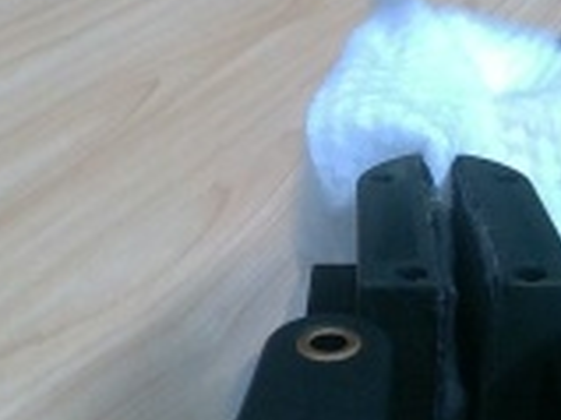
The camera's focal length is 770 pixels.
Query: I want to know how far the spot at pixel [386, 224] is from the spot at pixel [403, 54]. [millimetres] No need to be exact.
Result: About 52 mm.
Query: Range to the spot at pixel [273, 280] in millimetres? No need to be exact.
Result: About 258 mm.
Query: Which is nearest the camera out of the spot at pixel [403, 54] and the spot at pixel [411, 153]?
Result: The spot at pixel [411, 153].
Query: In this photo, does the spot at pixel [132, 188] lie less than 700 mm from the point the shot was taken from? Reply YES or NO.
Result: YES.
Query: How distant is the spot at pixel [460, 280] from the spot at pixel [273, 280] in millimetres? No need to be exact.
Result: About 170 mm.
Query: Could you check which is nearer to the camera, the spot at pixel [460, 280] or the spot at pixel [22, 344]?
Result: The spot at pixel [460, 280].
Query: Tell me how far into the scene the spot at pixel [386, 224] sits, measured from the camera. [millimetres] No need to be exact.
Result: About 89 mm.
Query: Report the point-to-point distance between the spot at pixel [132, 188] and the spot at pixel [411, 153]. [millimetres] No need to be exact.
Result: About 188 mm.
